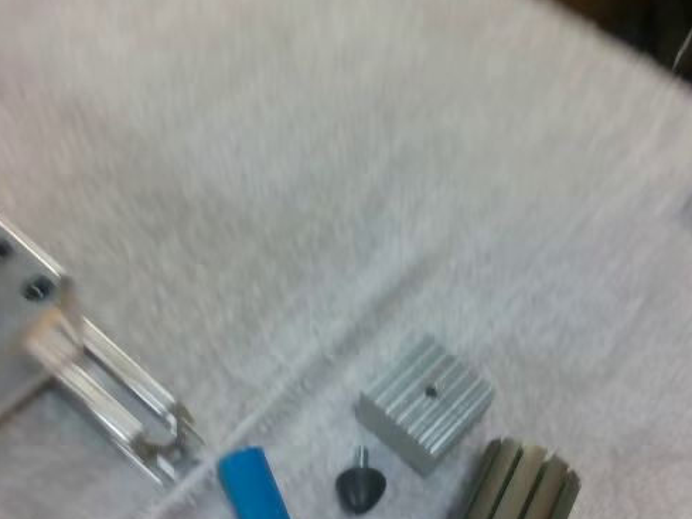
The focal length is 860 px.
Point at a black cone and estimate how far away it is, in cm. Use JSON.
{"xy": [360, 488], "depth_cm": 32.7}
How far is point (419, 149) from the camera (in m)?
0.412
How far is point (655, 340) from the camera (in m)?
0.396
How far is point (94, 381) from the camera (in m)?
0.325
